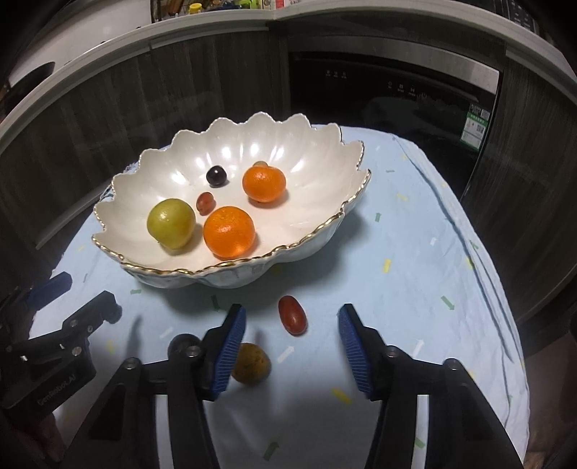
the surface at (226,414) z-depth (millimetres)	110
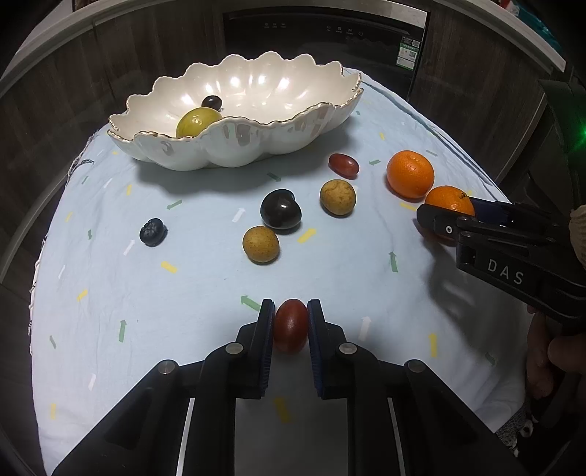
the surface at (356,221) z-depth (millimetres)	162
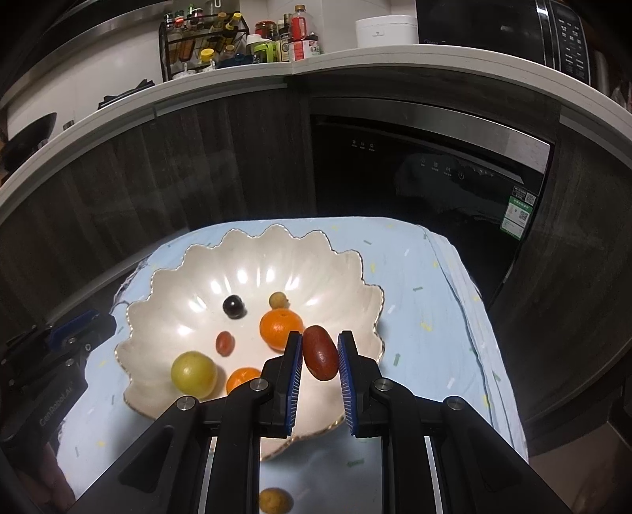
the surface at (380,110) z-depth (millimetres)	402
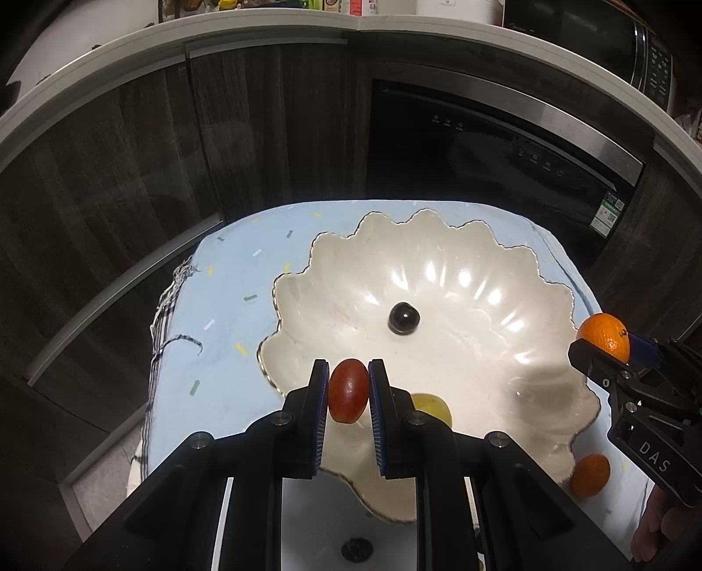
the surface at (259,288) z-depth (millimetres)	283
